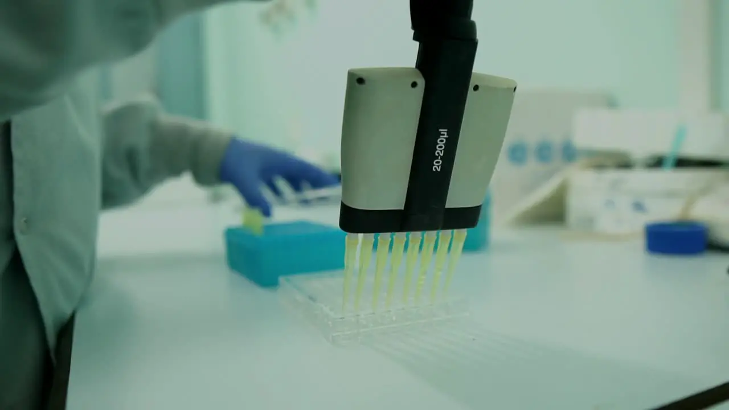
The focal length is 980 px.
closer to camera (the plastic tray located at (369,317) vs the surface at (530,114)) = the plastic tray located at (369,317)
estimated depth of the blue plastic box located at (285,250) = 86 cm
the surface at (428,16) distance from lens = 63 cm
